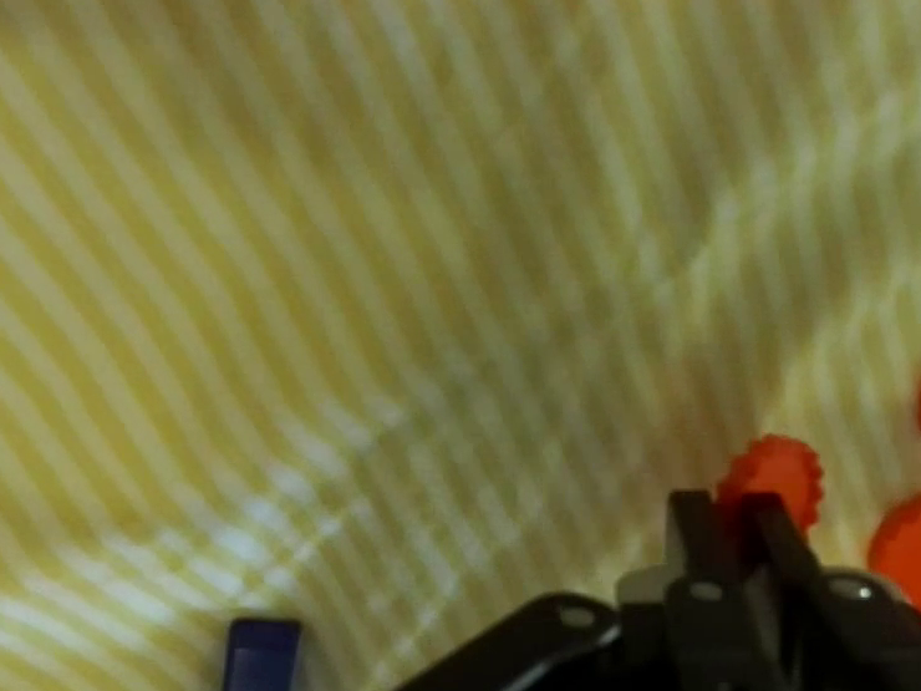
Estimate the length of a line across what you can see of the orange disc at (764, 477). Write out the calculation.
Actual span ≈ 1.8 cm
Endpoints: (729, 468), (823, 493)
Span in the image = √((823 - 729)² + (493 - 468)²) = 97 px
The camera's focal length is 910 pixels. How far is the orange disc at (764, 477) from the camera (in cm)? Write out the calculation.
Distance from the camera = focal length × actual span / span in the image = 910 × 1.8 / 97 = 16.9 cm
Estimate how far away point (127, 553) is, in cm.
17.4
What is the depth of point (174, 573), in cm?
18.0
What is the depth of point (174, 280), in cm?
15.4
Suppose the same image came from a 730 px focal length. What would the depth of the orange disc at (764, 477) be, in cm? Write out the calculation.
Distance from the camera = focal length × actual span / span in the image = 730 × 1.8 / 97 = 13.5 cm
